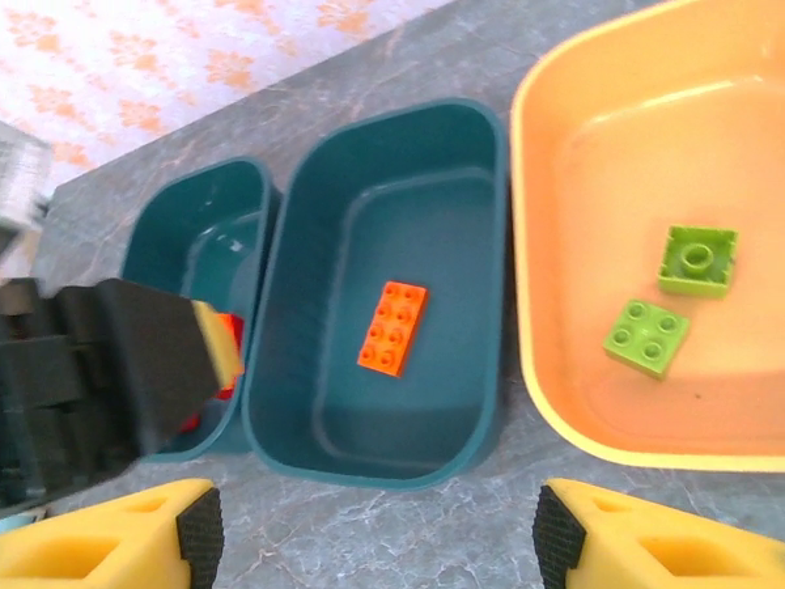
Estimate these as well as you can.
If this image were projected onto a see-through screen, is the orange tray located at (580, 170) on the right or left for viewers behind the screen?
left
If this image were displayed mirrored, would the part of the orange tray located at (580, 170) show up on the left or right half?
left
